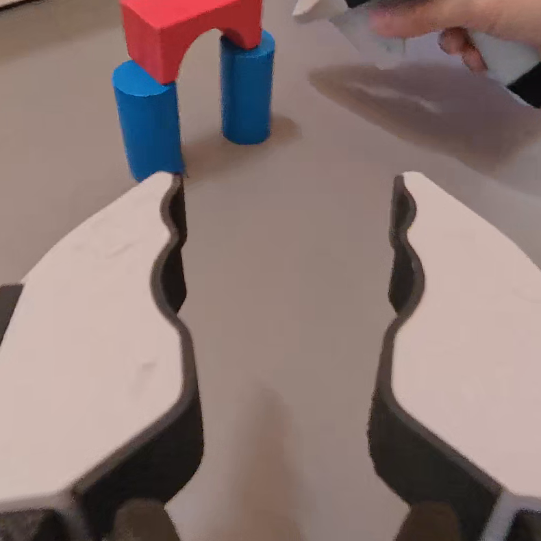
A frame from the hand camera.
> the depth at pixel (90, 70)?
0.349 m
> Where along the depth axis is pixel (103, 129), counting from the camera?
0.320 m
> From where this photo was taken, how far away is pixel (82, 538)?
0.068 m
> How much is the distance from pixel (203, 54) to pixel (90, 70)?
0.075 m
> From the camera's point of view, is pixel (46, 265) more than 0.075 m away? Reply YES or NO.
YES
